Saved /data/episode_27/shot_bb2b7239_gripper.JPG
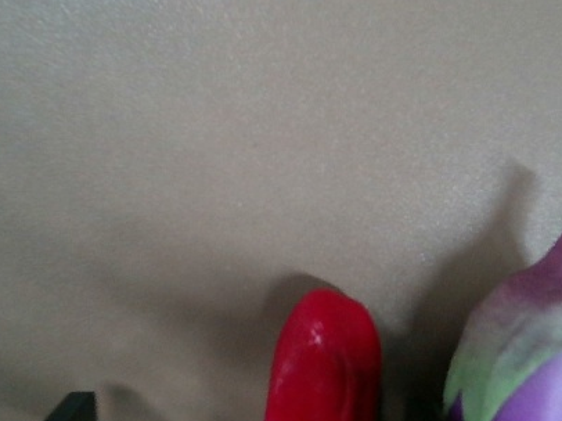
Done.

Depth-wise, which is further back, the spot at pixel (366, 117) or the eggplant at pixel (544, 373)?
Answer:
the spot at pixel (366, 117)
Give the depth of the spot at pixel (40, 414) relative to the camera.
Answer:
14.8 cm
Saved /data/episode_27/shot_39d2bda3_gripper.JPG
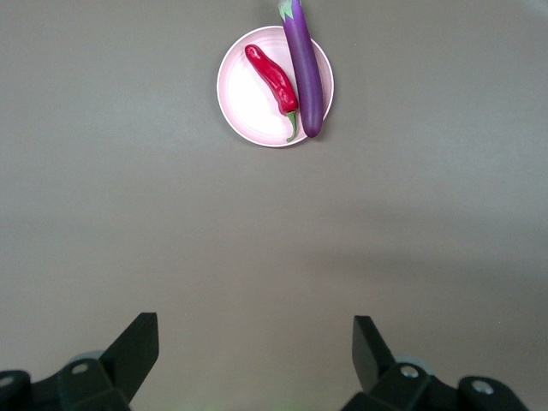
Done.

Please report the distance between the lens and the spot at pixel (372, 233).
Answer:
60.9 cm
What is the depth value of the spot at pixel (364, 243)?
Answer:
61.2 cm
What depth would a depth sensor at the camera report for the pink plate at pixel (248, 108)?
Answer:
58.3 cm
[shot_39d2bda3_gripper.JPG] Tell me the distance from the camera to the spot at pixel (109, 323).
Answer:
65.2 cm
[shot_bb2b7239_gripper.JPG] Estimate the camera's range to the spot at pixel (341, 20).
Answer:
13.9 cm
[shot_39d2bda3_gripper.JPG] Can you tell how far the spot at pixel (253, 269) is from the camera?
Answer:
62.6 cm
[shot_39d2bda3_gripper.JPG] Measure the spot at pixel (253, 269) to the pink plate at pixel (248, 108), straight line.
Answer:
29.4 cm
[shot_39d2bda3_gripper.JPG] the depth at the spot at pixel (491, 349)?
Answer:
62.9 cm
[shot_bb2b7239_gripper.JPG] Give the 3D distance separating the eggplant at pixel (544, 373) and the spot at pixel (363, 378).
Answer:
4.2 cm
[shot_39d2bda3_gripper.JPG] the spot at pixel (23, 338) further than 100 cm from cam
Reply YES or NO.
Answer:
NO
